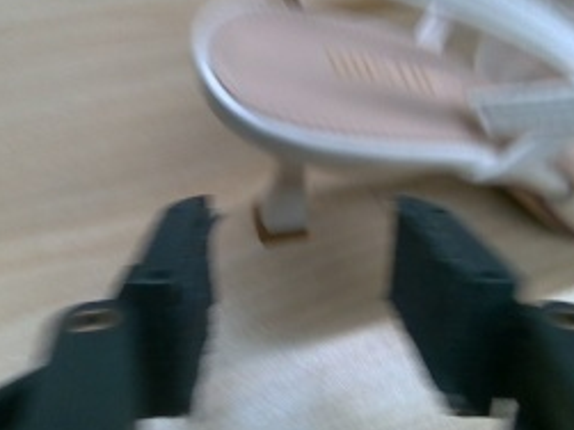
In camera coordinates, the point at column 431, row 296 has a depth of 86 millimetres.
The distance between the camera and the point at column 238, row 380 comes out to 138 millimetres.
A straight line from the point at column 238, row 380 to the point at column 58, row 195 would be 90 millimetres long.
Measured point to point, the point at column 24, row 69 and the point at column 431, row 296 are 194 millimetres apart.
